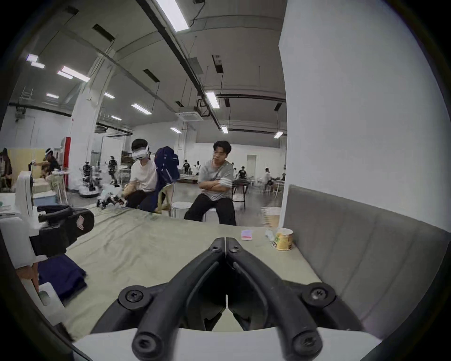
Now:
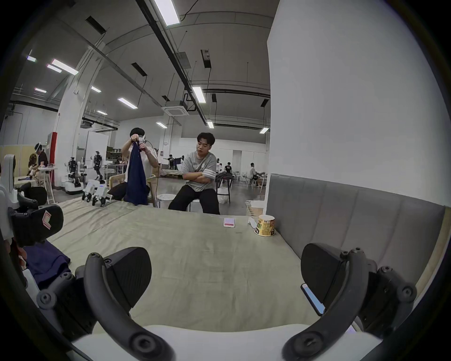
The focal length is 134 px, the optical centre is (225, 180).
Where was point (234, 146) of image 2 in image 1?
[248, 150]
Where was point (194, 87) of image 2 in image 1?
[207, 93]
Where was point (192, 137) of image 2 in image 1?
[207, 142]
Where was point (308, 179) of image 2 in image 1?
[329, 195]
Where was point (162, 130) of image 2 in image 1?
[177, 136]
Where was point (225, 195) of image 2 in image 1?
[240, 202]
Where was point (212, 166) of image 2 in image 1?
[229, 175]
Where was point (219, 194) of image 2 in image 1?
[234, 201]
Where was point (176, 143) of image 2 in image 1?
[191, 148]
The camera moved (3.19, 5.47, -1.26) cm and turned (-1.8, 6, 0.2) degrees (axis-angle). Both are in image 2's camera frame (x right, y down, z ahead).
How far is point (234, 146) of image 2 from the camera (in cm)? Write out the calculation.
Same point in image 1: (248, 150)
Lens distortion: small
Corrected for the turn = (248, 150) rotated by (1.8, -6, -0.2) degrees = (234, 146)
Parallax in x = 234 - 234 = 0 px, too small to triangulate
Depth ~ 811.1 cm
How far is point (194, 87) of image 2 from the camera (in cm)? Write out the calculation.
Same point in image 1: (207, 93)
Lens distortion: too large to triangulate
Depth ~ 360.2 cm
